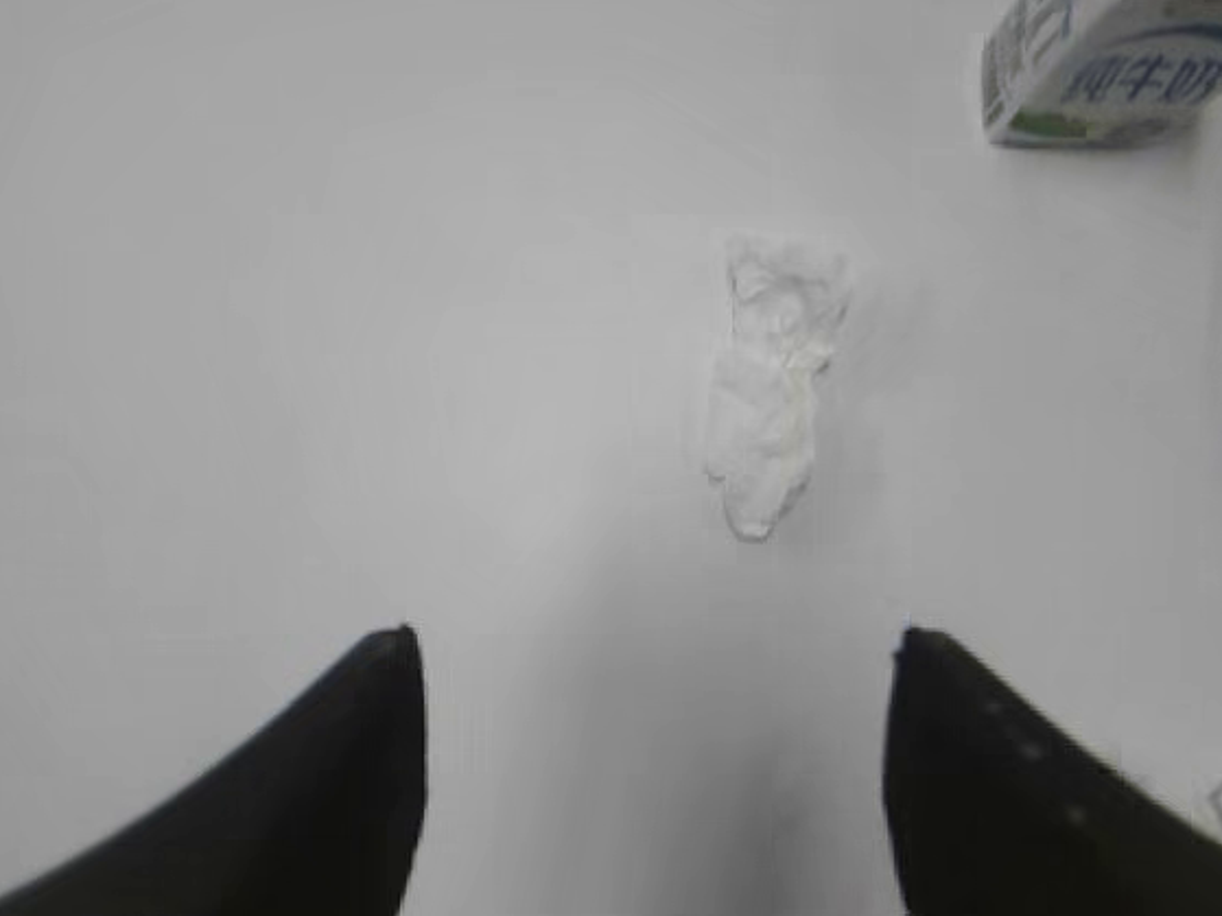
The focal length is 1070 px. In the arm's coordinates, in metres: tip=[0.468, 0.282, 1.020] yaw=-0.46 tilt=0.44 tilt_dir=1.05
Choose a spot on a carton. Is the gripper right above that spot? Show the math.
Carton: pixel (1133, 42)
Where the gripper would land: (622, 566)
Error right in the image ~ 0.146 m
Error up in the image ~ 0.156 m
Image right, in the arm's axes = (cos(yaw), sin(yaw)) = (cos(-0.46), sin(-0.46)) = (0.896, -0.444)
Image up, in the arm's axes = (-sin(yaw), cos(yaw)) = (0.444, 0.896)
Move = error right * image right + error up * image up = 0.146 * (0.896, -0.444) + 0.156 * (0.444, 0.896) = (0.200, 0.075) m
Target = tip + move = (0.468, 0.282) + (0.200, 0.075) = (0.668, 0.357) m
Length of the move = sqrt(0.200**2 + 0.075**2) = 0.214 m
Lined up (within 0.02 m)? 0.214 >= 0.02, so no
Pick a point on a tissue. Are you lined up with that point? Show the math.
Tissue: pixel (770, 383)
Where the gripper would land: (622, 566)
Error right in the image ~ 0.048 m
Error up in the image ~ 0.061 m
Image right, in the arm's axes = (cos(yaw), sin(yaw)) = (cos(-0.46), sin(-0.46)) = (0.896, -0.444)
Image up, in the arm's axes = (-sin(yaw), cos(yaw)) = (0.444, 0.896)
Move = error right * image right + error up * image up = 0.048 * (0.896, -0.444) + 0.061 * (0.444, 0.896) = (0.070, 0.033) m
Target = tip + move = (0.468, 0.282) + (0.070, 0.033) = (0.538, 0.315) m
Length of the move = sqrt(0.070**2 + 0.033**2) = 0.077 m
Lined up (within 0.02 m)? 0.077 >= 0.02, so no
